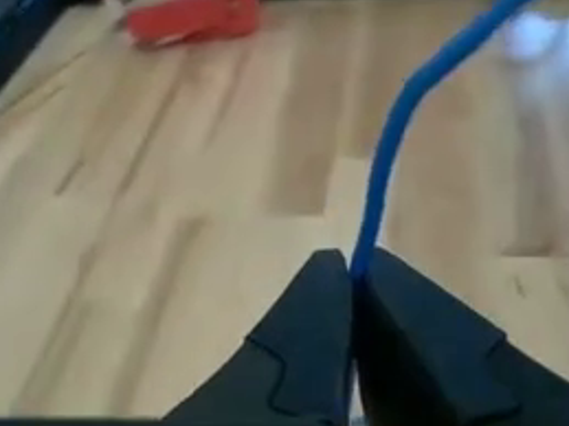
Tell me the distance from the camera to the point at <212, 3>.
Approximately 22.1 inches.
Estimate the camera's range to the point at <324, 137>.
Approximately 18.5 inches.
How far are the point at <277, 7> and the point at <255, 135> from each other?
Approximately 7.4 inches.
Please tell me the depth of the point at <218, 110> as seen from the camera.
Approximately 20.0 inches.
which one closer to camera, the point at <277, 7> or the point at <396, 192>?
The point at <396, 192>.
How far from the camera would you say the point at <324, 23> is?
Approximately 23.1 inches.
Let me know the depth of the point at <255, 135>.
Approximately 18.9 inches.
